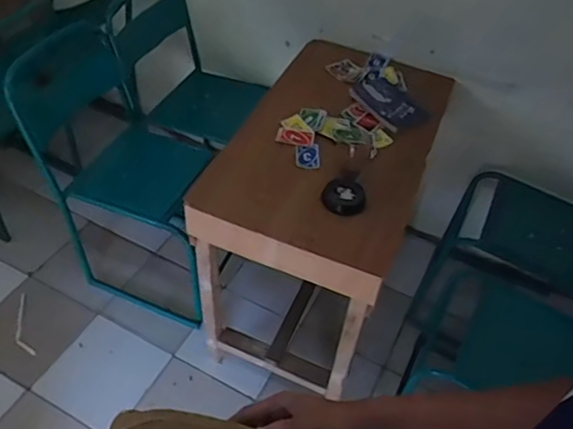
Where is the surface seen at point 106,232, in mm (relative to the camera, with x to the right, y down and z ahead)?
(-676, 68, 2007)

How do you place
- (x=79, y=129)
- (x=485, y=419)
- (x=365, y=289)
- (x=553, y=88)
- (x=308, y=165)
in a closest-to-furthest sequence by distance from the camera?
(x=485, y=419) → (x=365, y=289) → (x=308, y=165) → (x=553, y=88) → (x=79, y=129)

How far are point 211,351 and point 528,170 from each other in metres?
1.109

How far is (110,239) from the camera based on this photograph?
2018 mm

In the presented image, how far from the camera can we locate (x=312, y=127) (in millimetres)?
1358

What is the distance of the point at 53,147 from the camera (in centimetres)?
201.0

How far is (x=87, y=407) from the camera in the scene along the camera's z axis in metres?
1.553

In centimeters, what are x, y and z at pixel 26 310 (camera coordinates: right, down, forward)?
(-82.5, 30.4, 170.1)

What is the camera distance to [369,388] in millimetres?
1667

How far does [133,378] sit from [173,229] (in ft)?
1.673

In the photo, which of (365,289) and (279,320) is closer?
(365,289)

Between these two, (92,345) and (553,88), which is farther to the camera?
(92,345)

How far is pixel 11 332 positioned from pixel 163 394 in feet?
1.721

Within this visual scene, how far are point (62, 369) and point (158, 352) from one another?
11.13 inches

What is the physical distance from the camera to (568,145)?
1.565m

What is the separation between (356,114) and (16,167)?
1366 millimetres

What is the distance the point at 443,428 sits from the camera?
1.662 ft

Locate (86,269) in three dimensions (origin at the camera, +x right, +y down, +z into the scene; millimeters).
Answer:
(-647, 179, 1734)

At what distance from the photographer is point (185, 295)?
1.882 meters

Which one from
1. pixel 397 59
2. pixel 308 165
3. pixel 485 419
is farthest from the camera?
pixel 397 59

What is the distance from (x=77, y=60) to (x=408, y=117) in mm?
995

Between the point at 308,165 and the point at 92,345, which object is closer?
the point at 308,165

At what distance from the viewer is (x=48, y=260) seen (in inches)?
70.78
